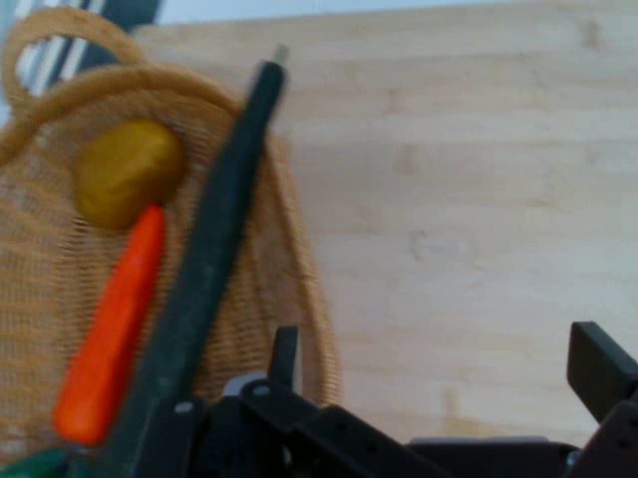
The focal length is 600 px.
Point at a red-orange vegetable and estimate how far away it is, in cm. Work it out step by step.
Location: (110, 328)
Opposite edges: (74, 441), (163, 210)
Size in the image = √((163 - 74)² + (441 - 210)²) = 248 px
True size ≈ 17.2 cm
Depth = focal length × true size / size in the image = 600 × 17.2 / 248 = 41.6 cm
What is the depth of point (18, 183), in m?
0.467
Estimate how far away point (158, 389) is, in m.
0.376
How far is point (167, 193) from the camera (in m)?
0.462
